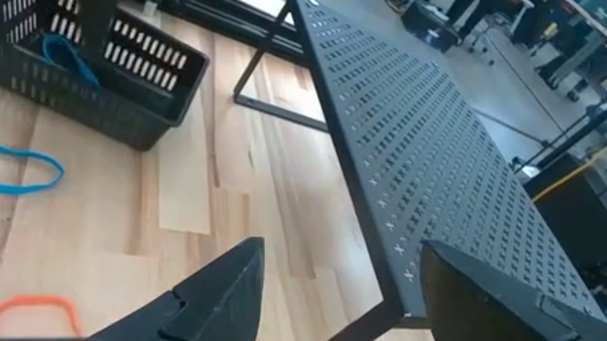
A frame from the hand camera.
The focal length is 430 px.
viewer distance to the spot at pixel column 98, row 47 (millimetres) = 276
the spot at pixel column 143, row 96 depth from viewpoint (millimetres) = 388
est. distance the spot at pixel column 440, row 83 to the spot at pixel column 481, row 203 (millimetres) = 181
